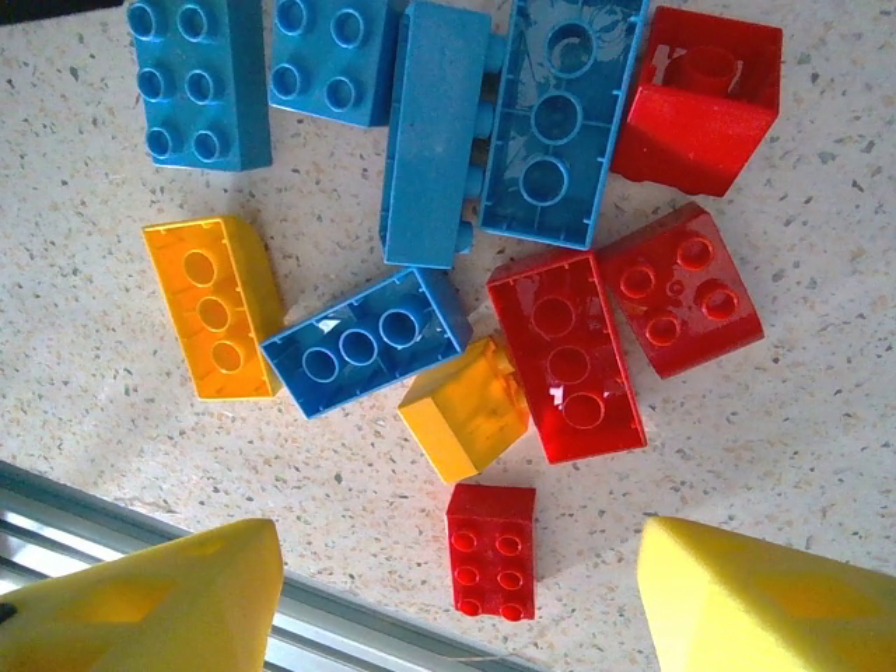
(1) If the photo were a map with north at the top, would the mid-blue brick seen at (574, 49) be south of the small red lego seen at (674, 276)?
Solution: No.
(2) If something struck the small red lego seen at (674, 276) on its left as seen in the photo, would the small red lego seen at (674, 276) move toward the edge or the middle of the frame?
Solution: The edge.
